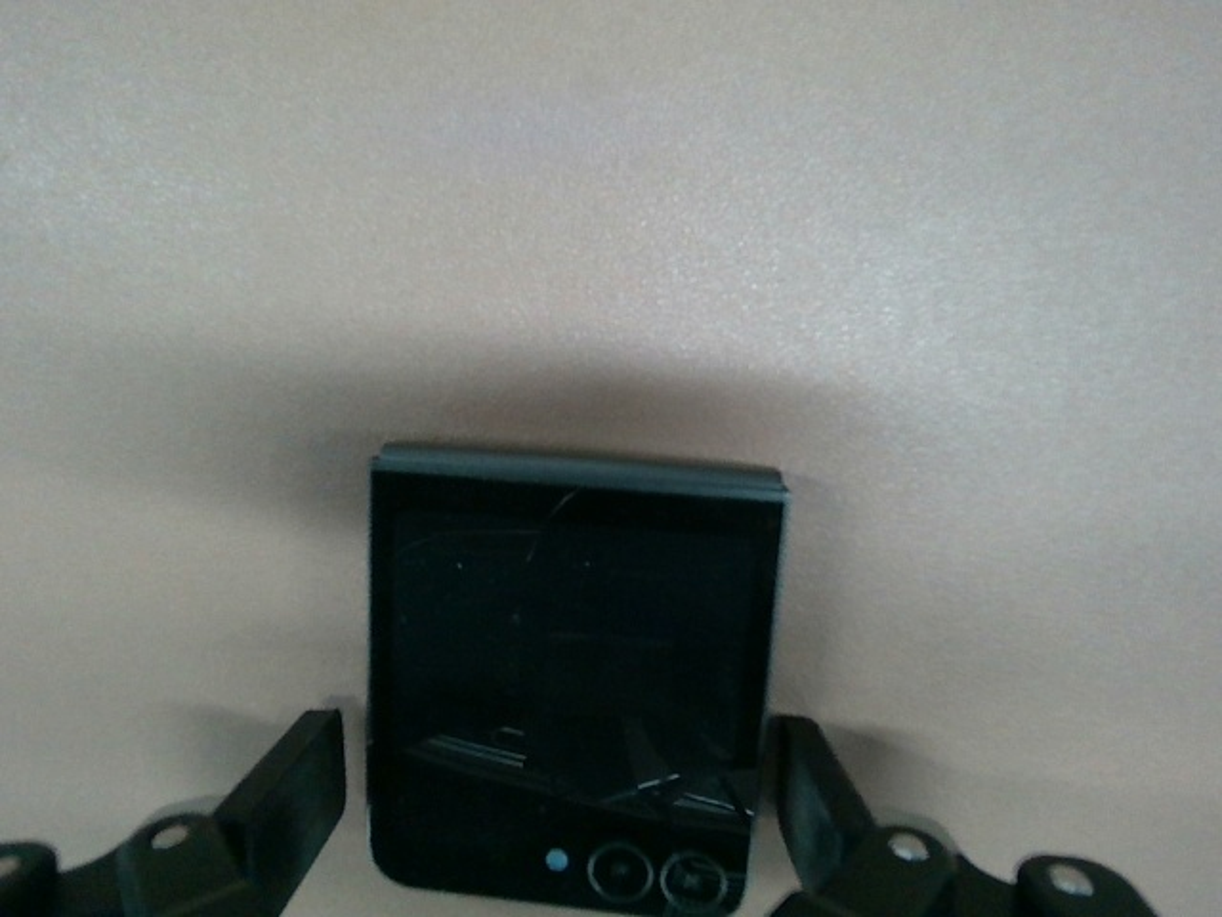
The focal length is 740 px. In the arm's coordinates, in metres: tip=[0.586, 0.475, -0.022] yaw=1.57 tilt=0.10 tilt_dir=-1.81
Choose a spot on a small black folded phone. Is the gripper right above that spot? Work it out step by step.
Small black folded phone: pixel (575, 631)
Spot straight below the gripper: (567, 730)
Offset right in the picture ≈ 0.007 m
Offset up in the picture ≈ 0.034 m
Picture right, in the arm's axes = (cos(yaw), sin(yaw)) = (cos(1.57), sin(1.57)) = (0.001, 1.000)
Picture up, in the arm's axes = (-sin(yaw), cos(yaw)) = (-1.000, 0.001)
Move = offset right · picture right + offset up · picture up = 0.007 · (0.001, 1.000) + 0.034 · (-1.000, 0.001) = (-0.034, 0.007) m
Target = tip + move = (0.586, 0.475) + (-0.034, 0.007) = (0.552, 0.482) m
Distance to move = √((-0.034)² + 0.007²) = 0.035 m
Lined up (within 0.02 m)? 0.035 ≥ 0.02, so no
